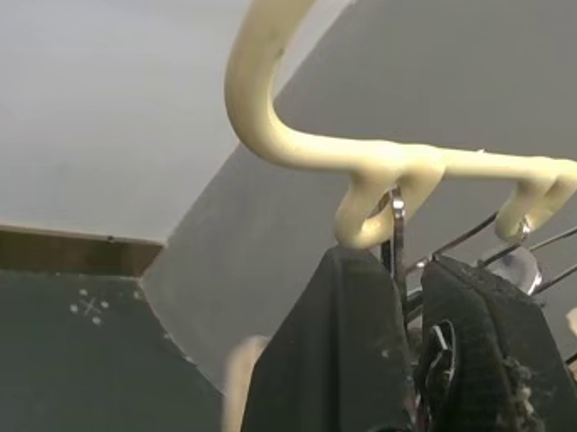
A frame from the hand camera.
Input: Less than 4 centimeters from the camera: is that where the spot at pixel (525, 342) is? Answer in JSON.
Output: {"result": false}
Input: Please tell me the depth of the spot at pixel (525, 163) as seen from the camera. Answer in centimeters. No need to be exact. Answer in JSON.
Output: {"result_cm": 11}
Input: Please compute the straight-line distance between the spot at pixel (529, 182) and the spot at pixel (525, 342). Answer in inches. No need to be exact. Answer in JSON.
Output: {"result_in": 2}
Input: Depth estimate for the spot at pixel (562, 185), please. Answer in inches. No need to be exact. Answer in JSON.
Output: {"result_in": 5}
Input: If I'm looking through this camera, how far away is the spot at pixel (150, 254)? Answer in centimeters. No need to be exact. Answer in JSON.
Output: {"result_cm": 128}
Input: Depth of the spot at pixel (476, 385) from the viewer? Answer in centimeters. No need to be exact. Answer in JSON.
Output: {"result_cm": 7}
